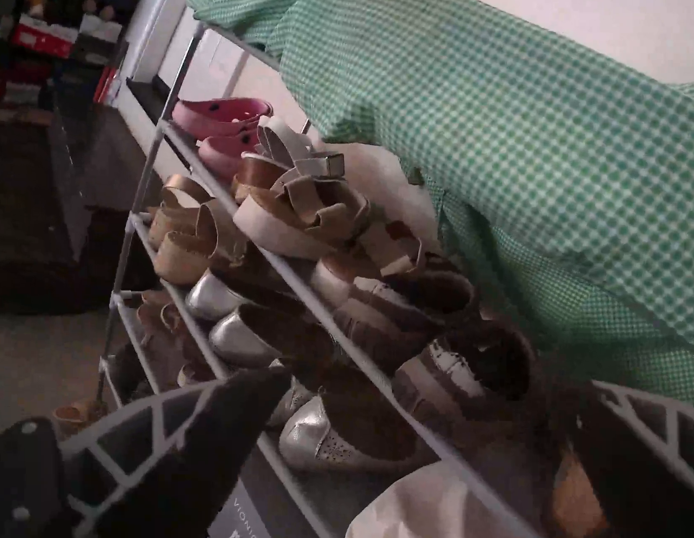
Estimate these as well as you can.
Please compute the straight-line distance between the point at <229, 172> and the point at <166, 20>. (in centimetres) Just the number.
147.5
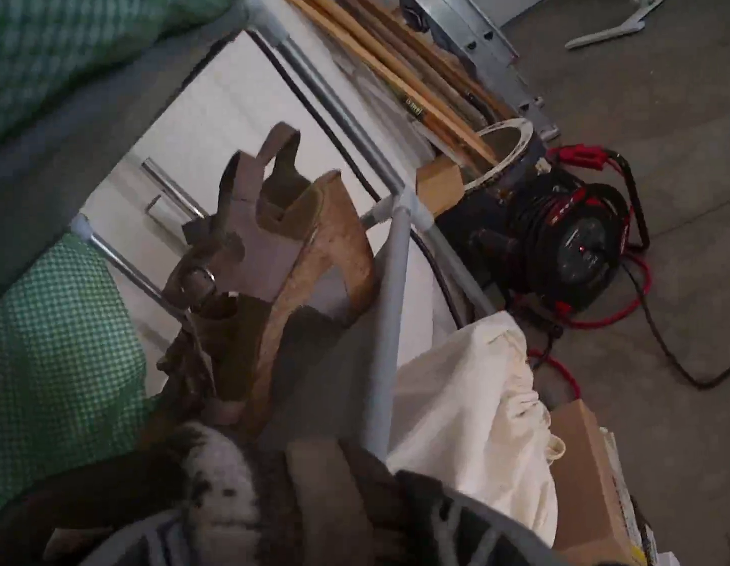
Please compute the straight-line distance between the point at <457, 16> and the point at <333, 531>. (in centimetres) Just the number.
196.2
